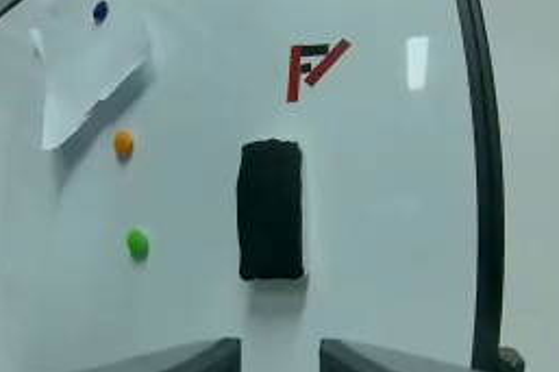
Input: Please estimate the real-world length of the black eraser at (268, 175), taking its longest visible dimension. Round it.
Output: Roughly 0.11 meters
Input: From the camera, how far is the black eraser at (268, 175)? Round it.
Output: Roughly 0.26 meters
